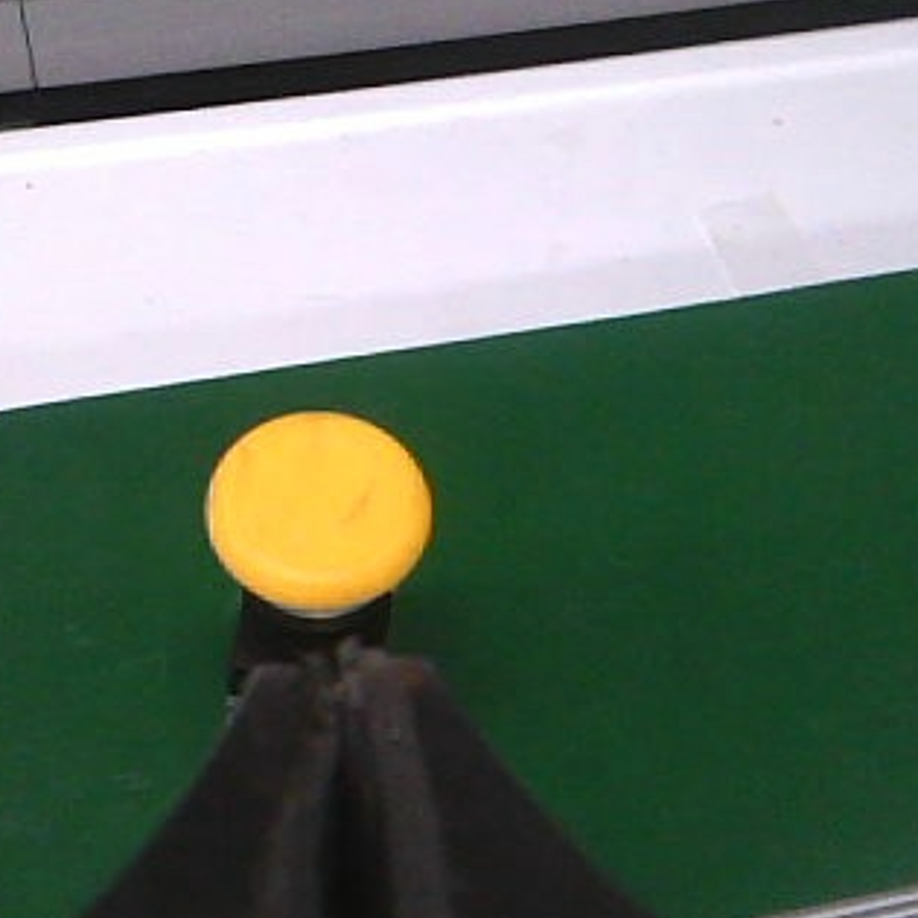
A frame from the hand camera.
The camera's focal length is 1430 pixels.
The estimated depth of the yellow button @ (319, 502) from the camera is 23.6 centimeters.
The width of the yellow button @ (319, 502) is 3.6 centimeters.
